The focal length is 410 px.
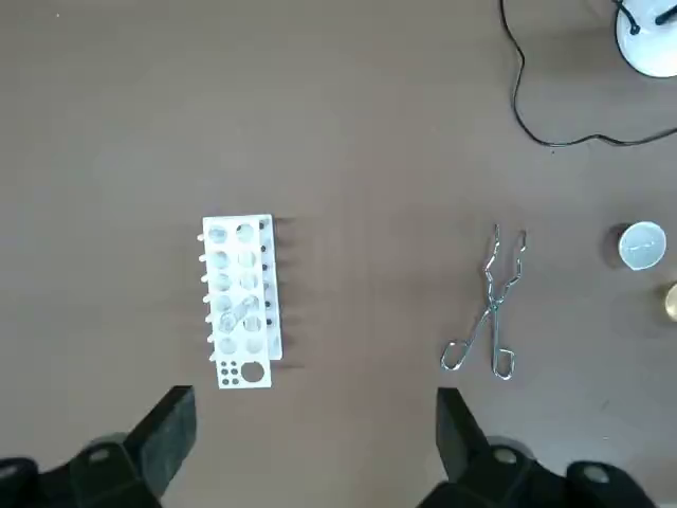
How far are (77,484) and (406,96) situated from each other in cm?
57.3

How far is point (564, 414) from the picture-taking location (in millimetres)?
640

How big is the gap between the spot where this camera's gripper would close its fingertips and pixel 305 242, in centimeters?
45.6

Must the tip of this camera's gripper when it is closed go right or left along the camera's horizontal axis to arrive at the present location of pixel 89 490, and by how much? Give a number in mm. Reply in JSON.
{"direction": "left", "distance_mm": 41}

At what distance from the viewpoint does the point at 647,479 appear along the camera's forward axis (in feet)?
2.15

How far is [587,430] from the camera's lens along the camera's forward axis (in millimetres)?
644

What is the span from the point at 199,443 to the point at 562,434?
0.58 metres

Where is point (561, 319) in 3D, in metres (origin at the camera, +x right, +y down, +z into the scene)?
(0.333, 0.089, 0.615)

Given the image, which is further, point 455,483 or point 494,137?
point 494,137

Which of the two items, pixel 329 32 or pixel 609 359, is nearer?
pixel 329 32

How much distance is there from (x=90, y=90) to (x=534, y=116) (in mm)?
625

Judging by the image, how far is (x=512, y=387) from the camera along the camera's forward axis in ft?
2.08

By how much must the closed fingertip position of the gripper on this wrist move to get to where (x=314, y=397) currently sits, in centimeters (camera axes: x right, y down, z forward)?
(-3.2, 16.5, 48.7)

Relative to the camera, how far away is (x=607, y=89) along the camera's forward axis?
22.06 inches

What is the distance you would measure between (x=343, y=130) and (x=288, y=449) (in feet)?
1.65

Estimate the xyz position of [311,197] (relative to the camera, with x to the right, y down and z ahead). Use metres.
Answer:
(-0.041, -0.090, 0.592)

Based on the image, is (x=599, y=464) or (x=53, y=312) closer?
(x=599, y=464)

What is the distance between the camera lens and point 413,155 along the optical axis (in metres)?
0.58

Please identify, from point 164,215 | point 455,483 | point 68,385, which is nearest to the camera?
point 455,483

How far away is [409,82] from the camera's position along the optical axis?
56.4cm

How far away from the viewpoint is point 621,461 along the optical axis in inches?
25.64

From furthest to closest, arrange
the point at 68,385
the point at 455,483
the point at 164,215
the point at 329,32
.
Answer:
the point at 68,385 → the point at 164,215 → the point at 329,32 → the point at 455,483

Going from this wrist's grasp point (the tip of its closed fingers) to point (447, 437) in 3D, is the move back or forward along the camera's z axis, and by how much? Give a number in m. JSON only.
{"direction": "back", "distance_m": 0.033}

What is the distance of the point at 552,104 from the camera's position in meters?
0.56

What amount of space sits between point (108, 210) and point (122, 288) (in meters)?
0.12

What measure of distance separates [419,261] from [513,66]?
0.978 feet

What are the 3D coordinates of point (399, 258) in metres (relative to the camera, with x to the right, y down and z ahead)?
(0.087, -0.002, 0.605)
